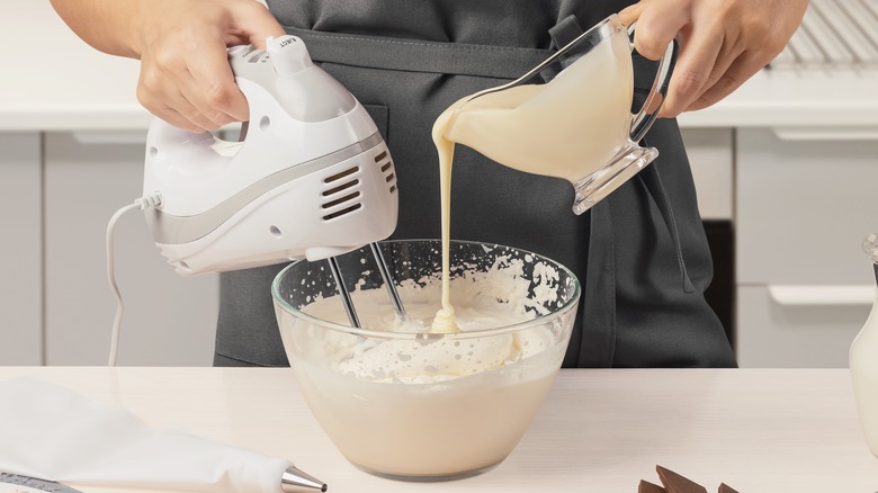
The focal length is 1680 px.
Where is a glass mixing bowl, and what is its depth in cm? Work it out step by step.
Pixel: (420, 368)
Edge pixels: (292, 366), (569, 339)
Size in the image = √((569 − 292)² + (366 − 339)²) = 278 px
Real size ≈ 19.2 cm
Distance = focal length × real size ÷ size in the image = 1680 × 19.2 ÷ 278 = 116.0 cm
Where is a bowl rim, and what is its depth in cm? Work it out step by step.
Pixel: (433, 335)
Edge pixels: (276, 308), (580, 295)
Size in the image = √((580 − 276)² + (308 − 295)²) = 304 px
Real size ≈ 21.3 cm
Distance = focal length × real size ÷ size in the image = 1680 × 21.3 ÷ 304 = 117.7 cm
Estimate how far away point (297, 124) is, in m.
1.164
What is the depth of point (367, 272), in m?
1.311
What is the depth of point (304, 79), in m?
1.173
